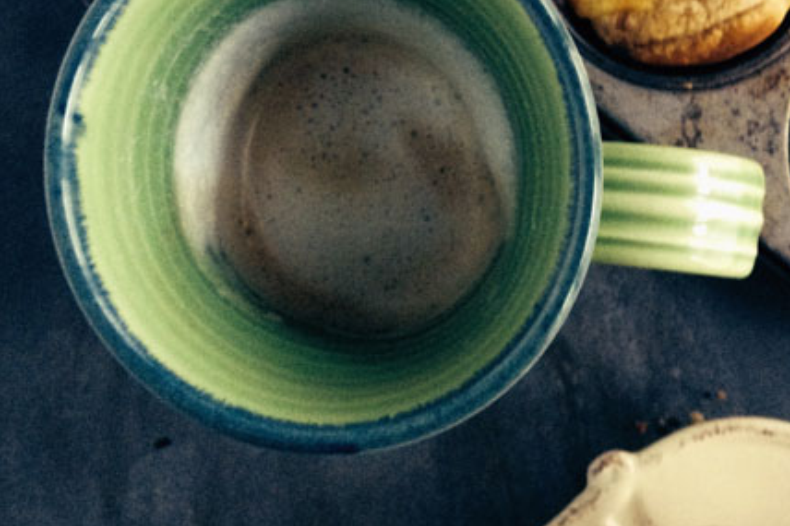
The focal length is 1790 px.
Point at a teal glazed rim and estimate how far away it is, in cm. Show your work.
Pixel: (178, 41)
Opposite edges: (89, 13), (515, 379)
Size in the image = sqrt((515 - 89)^2 + (379 - 13)^2) = 562 px
True size: about 9.6 cm
Distance = focal length * true size / size in the image = 1790 * 9.6 / 562 = 30.6 cm
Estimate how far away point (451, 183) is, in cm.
35.5
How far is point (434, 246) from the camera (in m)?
0.353
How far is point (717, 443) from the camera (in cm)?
38.7
